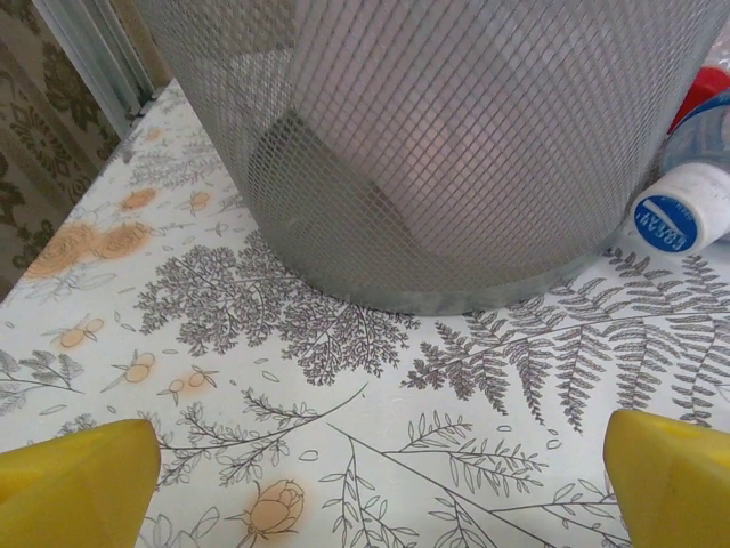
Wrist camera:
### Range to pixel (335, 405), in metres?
0.175 metres.

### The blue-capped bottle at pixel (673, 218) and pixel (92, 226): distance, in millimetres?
309 millimetres.

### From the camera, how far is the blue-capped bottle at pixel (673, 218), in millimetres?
164 millimetres.

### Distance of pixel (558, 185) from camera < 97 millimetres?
No.

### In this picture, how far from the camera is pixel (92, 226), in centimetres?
27.7 centimetres.

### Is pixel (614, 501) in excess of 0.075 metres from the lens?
Yes.

